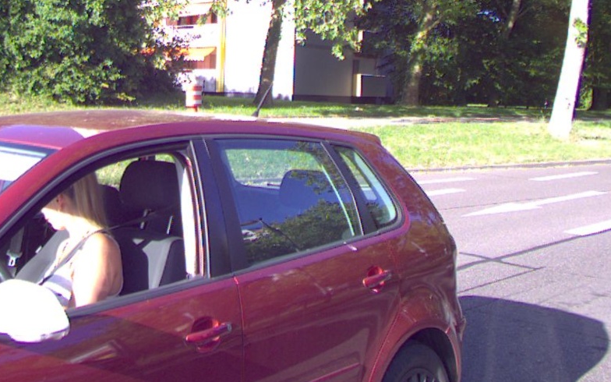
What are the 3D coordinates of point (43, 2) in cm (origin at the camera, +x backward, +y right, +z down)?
(-2105, -748, -517)

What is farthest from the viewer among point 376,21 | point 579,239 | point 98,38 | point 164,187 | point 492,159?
point 376,21

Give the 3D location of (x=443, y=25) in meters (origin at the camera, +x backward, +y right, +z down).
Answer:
(-42.64, 6.99, -8.42)

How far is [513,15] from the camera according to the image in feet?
142

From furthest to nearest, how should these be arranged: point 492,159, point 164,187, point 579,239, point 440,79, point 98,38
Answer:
point 440,79 > point 98,38 > point 492,159 > point 579,239 > point 164,187

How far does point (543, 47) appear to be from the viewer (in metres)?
48.6

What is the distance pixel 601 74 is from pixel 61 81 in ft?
147

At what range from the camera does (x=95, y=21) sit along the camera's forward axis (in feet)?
71.8

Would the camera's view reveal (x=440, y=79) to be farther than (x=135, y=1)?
Yes

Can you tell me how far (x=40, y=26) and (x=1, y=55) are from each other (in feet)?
4.63

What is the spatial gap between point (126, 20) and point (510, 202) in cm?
1463

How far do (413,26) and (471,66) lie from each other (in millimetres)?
4481

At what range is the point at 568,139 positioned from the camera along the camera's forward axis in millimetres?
23479

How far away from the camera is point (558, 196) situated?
1355 cm

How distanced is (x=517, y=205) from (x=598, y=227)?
5.81ft

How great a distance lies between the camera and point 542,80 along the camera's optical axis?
43044 millimetres

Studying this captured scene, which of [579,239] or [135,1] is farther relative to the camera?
[135,1]

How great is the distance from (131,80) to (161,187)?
64.7 ft

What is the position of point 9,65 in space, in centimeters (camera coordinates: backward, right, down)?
(-2069, -833, -335)

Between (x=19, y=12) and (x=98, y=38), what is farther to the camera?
(x=98, y=38)

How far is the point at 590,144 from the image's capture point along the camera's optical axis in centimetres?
2283

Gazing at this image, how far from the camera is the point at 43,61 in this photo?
21.0 m

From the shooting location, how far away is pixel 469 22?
43.3m
